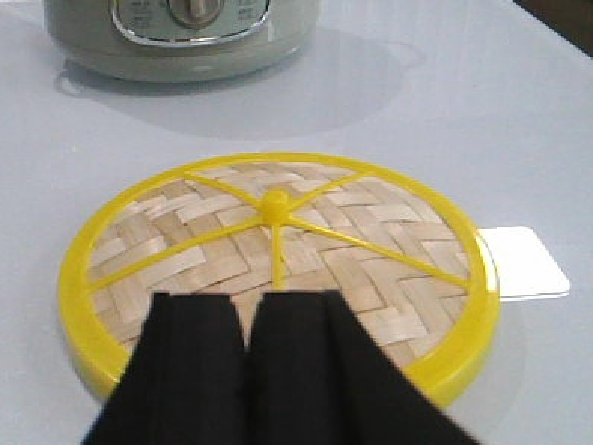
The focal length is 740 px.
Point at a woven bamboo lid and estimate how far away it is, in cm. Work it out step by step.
Pixel: (241, 226)
Opposite edges: (62, 270), (495, 282)
Apparent size = √((495 − 62)² + (282 − 270)²) = 433 px
Actual size ≈ 21.5 cm
Distance = focal length × actual size / apparent size = 740 × 21.5 / 433 = 36.7 cm
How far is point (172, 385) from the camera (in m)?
0.09
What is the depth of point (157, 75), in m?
0.59
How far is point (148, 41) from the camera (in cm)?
56.5
